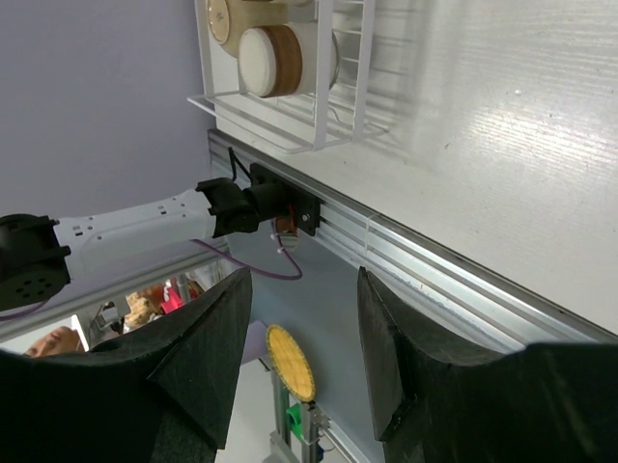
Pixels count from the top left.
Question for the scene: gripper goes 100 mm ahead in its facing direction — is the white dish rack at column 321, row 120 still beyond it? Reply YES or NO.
YES
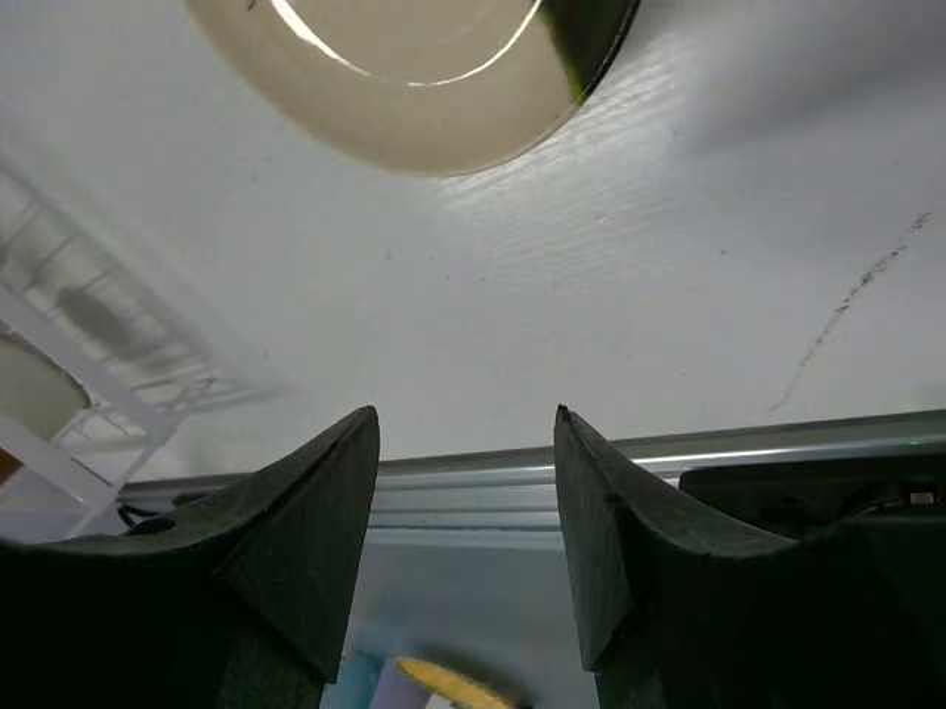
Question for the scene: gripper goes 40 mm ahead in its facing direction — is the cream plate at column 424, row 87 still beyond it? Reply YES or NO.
YES
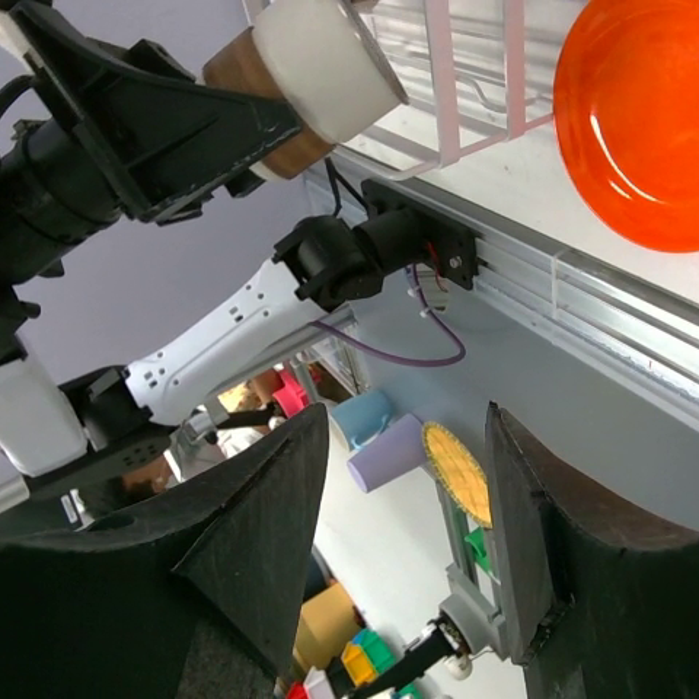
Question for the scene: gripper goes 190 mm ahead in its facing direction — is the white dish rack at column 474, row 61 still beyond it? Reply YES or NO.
YES
